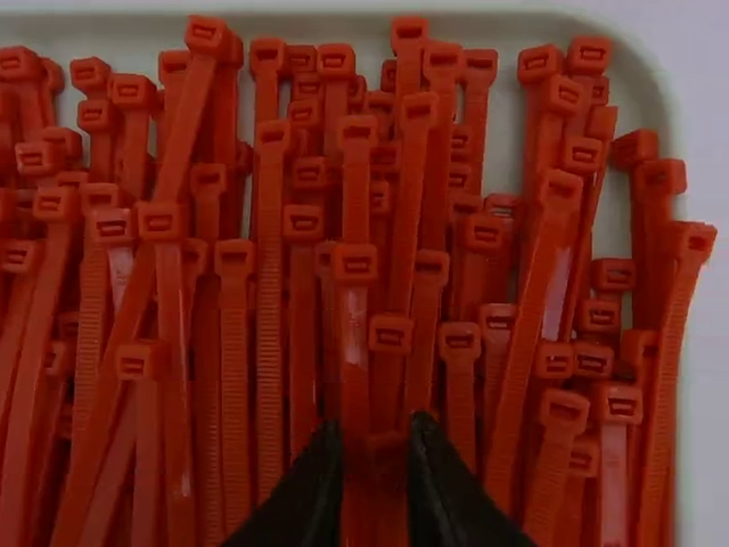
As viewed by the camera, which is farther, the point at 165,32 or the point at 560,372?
the point at 165,32

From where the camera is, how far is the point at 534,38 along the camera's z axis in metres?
0.114

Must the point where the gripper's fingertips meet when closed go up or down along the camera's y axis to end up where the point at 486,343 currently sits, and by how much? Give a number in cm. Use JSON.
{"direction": "up", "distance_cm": 2.0}

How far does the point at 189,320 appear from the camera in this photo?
100 mm

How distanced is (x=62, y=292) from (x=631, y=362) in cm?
13.1

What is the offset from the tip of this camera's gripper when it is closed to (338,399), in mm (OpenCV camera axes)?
(-8, -7, 4)

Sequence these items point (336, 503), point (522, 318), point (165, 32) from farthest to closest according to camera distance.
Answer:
point (165, 32), point (522, 318), point (336, 503)

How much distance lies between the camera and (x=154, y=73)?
12.3 centimetres

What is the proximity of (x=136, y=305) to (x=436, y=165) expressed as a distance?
0.250 ft

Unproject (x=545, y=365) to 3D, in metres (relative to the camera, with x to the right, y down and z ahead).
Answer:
(0.038, 0.019, 0.098)

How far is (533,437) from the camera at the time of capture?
98 millimetres

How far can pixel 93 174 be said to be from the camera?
12.0 cm

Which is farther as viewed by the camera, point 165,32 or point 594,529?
point 165,32

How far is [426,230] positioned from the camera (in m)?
0.104

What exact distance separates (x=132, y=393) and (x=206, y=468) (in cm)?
2.4

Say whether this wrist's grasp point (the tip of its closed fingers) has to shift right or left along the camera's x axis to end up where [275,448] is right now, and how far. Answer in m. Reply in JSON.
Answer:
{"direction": "left", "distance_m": 0.022}

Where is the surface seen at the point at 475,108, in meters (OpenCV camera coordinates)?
(0.026, -0.043, 0.114)

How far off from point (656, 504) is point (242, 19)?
153 mm

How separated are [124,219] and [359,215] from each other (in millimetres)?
53

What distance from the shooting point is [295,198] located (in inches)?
4.16

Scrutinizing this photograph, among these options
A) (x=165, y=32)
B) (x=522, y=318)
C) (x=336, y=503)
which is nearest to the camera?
(x=336, y=503)

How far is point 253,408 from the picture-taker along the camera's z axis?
0.331ft

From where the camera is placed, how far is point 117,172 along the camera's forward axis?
0.380ft

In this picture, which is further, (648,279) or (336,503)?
(648,279)

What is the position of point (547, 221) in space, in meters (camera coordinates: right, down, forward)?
(0.040, -0.013, 0.103)

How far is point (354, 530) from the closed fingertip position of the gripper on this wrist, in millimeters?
21

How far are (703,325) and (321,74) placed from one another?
116 mm
